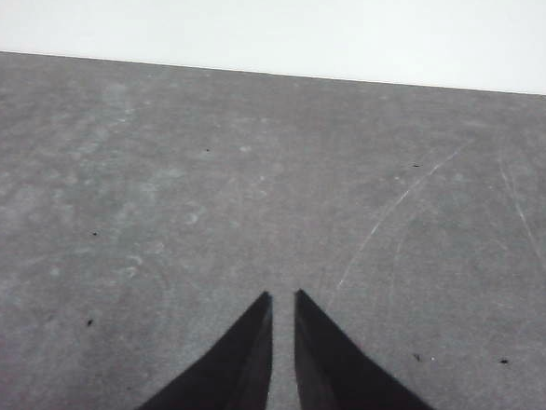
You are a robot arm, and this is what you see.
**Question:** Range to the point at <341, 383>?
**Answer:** About 3.0 inches.

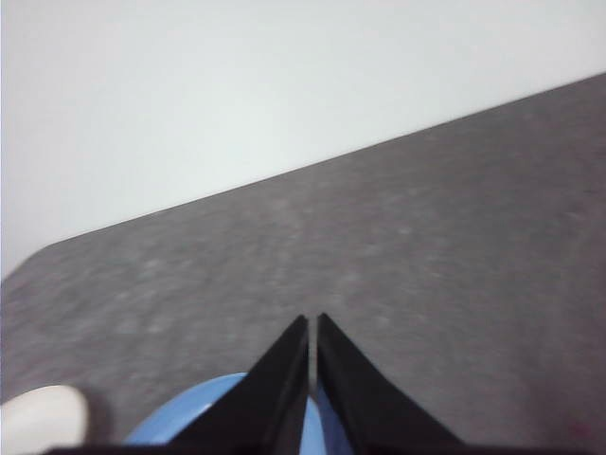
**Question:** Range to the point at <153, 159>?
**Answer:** About 31.8 inches.

